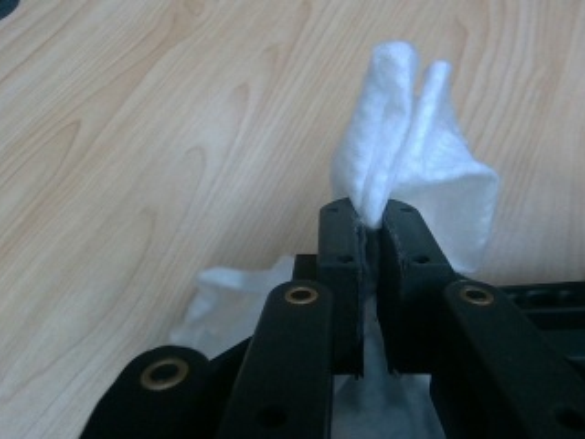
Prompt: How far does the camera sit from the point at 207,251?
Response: about 199 millimetres

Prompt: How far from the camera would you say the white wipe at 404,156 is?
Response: about 119 millimetres

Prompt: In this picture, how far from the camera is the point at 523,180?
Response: about 225 millimetres

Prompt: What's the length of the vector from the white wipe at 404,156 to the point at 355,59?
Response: about 157 millimetres

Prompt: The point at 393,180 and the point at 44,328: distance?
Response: about 163 millimetres

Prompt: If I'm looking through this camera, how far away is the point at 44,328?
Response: about 182 millimetres

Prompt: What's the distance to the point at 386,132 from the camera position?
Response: about 112 millimetres

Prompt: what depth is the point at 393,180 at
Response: about 116 millimetres

